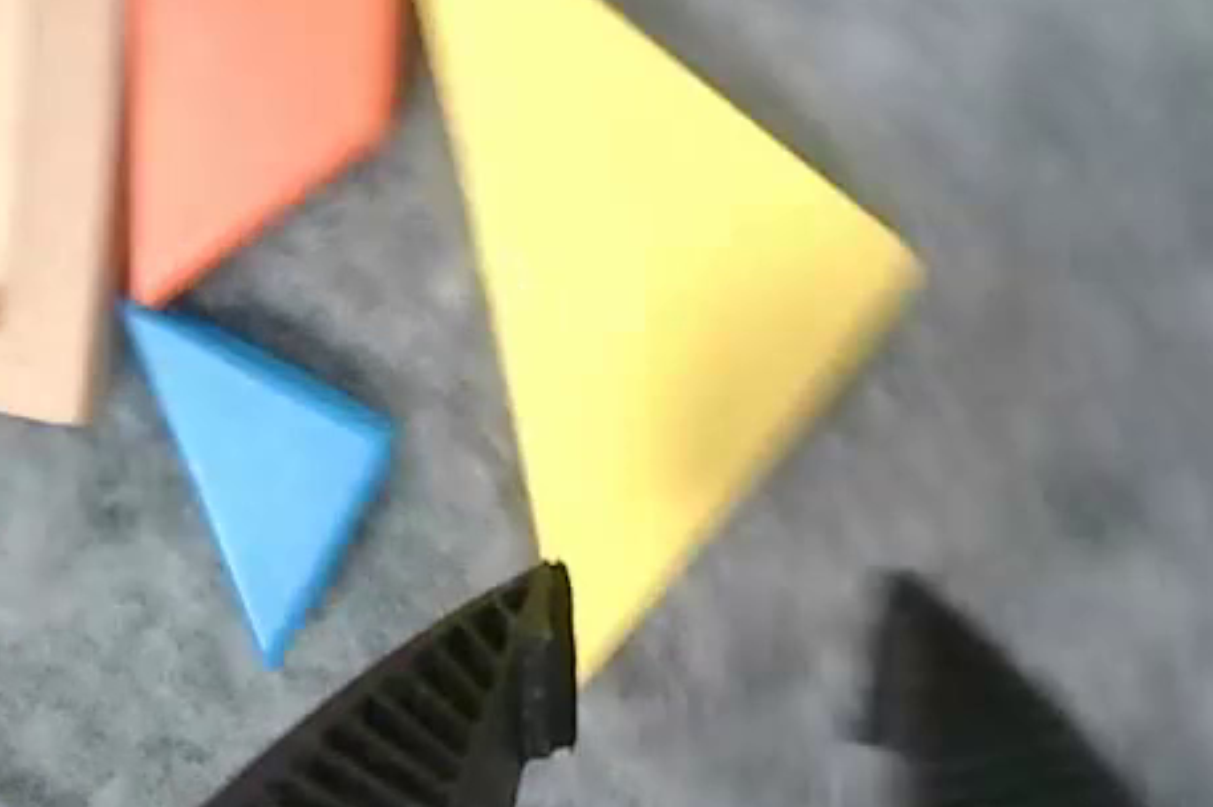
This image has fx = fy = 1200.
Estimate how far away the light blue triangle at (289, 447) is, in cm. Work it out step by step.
True span ≈ 2.4 cm
Edges: (194, 487), (378, 411)
Span in pixels = √((378 − 194)² + (487 − 411)²) = 199 px
Distance = focal length × true span / span in pixels = 1200 × 2.4 / 199 = 14.5 cm
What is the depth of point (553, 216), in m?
0.144
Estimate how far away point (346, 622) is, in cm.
16.3
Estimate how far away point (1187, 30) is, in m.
0.144
